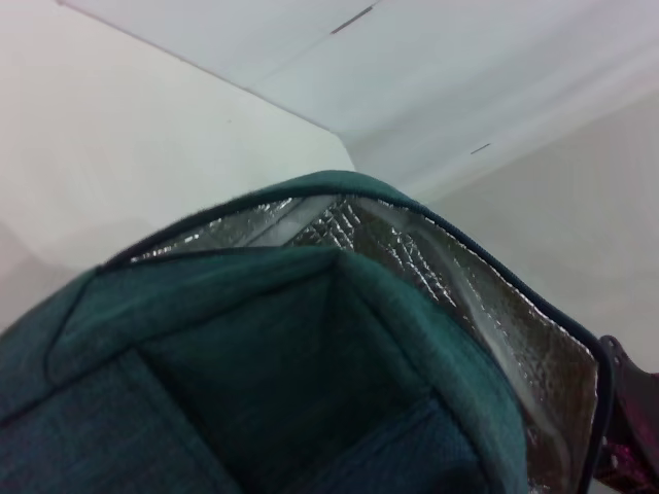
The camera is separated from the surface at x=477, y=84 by 84.6 cm.
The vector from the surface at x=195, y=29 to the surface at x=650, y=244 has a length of 124.2 cm.
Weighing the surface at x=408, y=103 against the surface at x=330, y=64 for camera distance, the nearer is the surface at x=330, y=64.
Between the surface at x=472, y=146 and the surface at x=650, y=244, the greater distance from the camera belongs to the surface at x=650, y=244.
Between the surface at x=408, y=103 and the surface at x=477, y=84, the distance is 10.7 cm.
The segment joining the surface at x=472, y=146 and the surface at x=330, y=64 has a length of 60.7 cm.
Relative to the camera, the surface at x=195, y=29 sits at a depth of 48.3 cm.
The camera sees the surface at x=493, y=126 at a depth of 107.7 cm.
